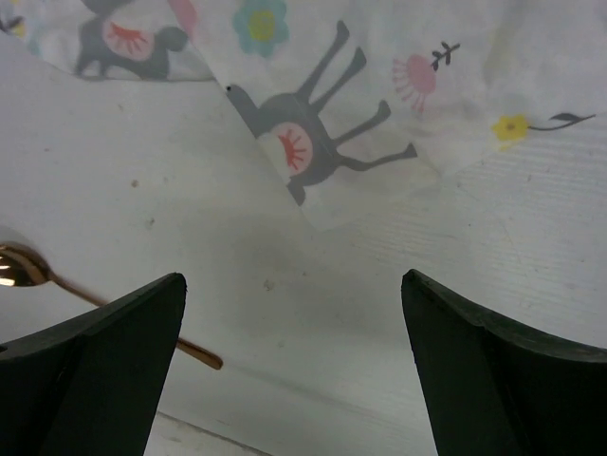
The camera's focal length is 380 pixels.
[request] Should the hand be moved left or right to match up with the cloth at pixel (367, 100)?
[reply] right
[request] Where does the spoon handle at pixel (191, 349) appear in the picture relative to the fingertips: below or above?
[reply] below
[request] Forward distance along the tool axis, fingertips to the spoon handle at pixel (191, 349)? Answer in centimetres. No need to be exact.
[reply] 3 centimetres
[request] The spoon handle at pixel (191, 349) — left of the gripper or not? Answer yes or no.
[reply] yes
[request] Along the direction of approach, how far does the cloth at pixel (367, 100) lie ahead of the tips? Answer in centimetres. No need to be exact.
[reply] 8 centimetres
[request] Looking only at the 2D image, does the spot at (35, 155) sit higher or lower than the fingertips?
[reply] higher
